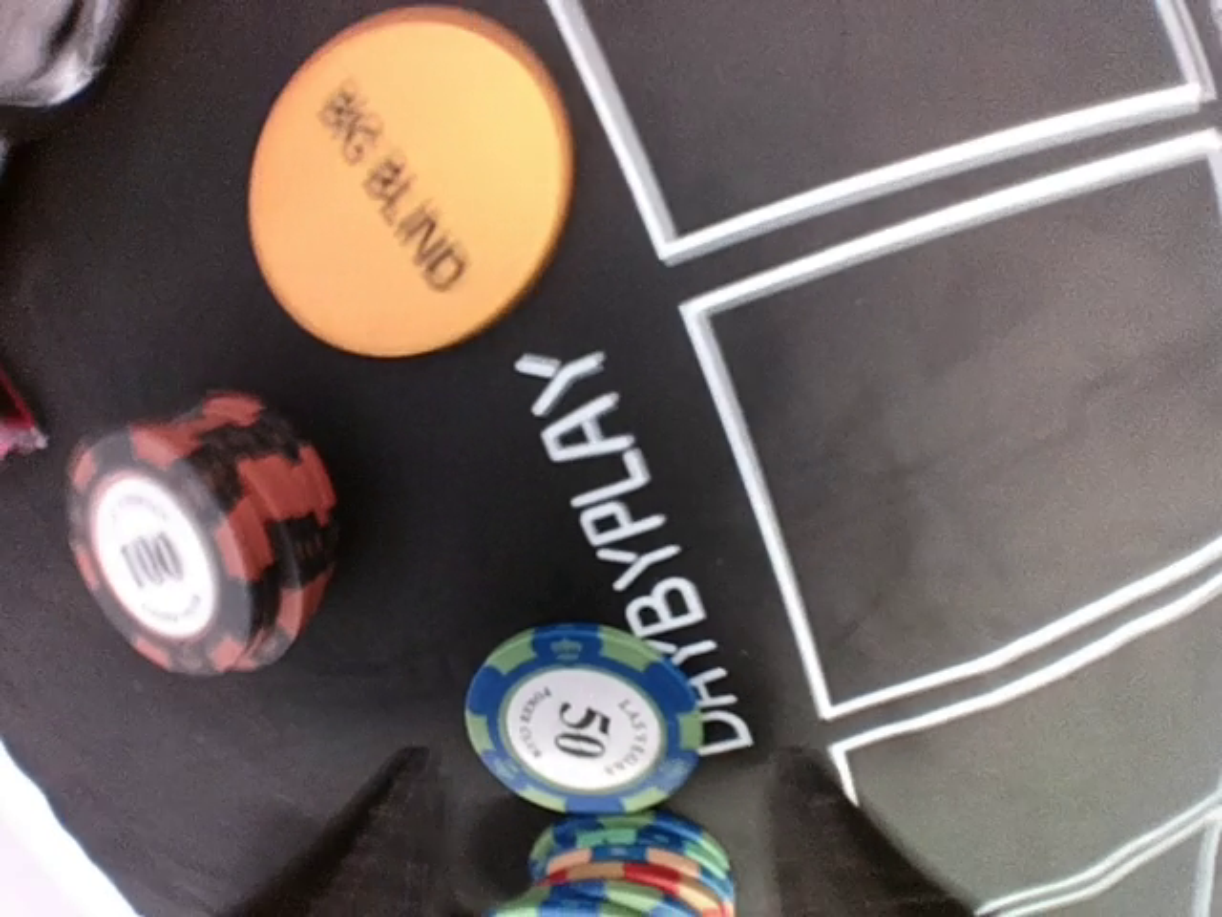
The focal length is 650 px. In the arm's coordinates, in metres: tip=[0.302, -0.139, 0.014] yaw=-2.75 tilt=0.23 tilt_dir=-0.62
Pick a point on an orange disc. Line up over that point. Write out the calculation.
Orange disc: at (413, 170)
Going straight down, the gripper lands at: (614, 747)
Error right in the picture ~ -0.027 m
Error up in the picture ~ 0.091 m
Picture right, in the arm's axes = (cos(yaw), sin(yaw)) = (cos(-2.75), sin(-2.75)) = (-0.924, -0.382)
Picture up, in the arm's axes = (-sin(yaw), cos(yaw)) = (0.382, -0.924)
Move = error right * picture right + error up * picture up = -0.027 * (-0.924, -0.382) + 0.091 * (0.382, -0.924) = (0.060, -0.074) m
Target = tip + move = (0.302, -0.139) + (0.060, -0.074) = (0.362, -0.213) m
Length of the move = sqrt(0.060**2 + (-0.074)**2) = 0.095 m
Lined up before moving (within 0.02 m)? 0.095 >= 0.02, so no
